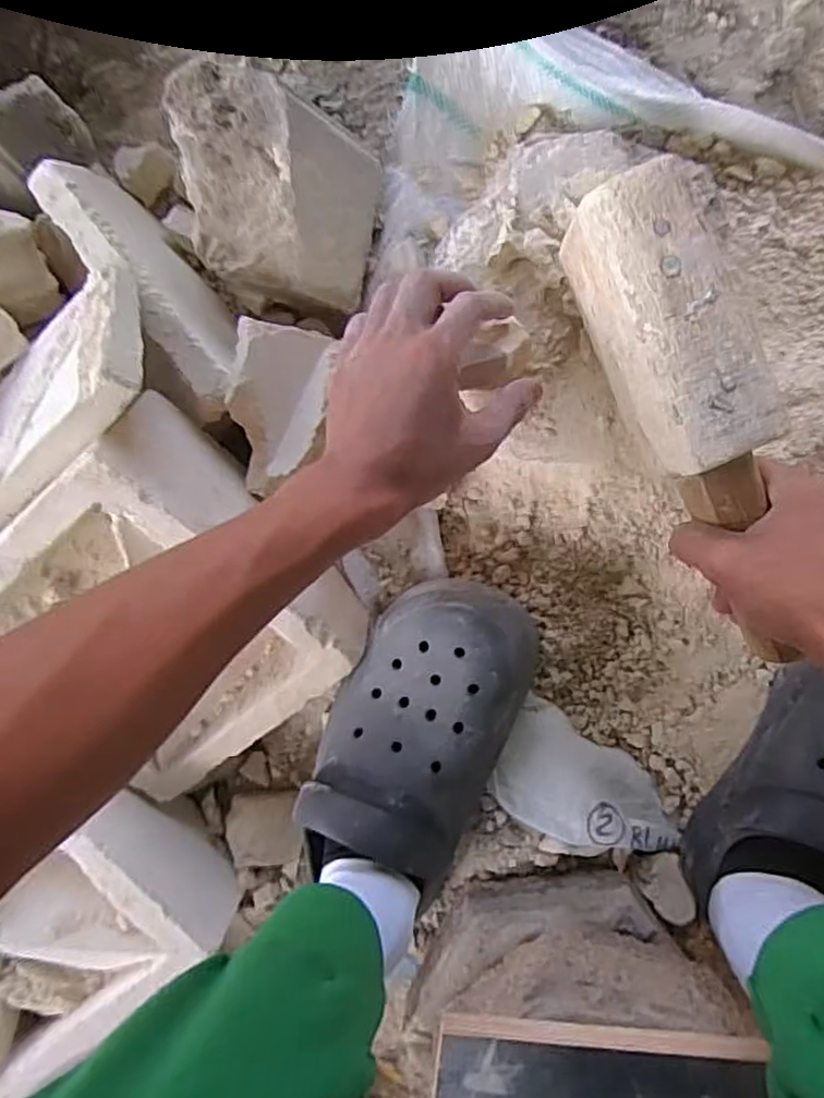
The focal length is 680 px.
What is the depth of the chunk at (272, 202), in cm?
42.6
